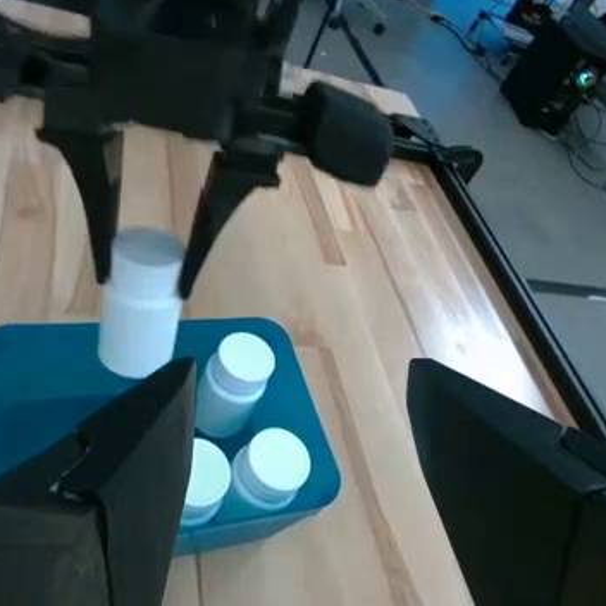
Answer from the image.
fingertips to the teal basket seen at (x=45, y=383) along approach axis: 8.1 inches.
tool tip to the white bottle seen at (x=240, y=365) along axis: 7.8 inches.
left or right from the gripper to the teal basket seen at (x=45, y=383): Left.
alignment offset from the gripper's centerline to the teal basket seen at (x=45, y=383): 5.7 inches left, 4.5 inches down.
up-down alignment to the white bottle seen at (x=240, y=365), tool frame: 3.9 inches down.
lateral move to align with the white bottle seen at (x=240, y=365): 1.0 inches left.
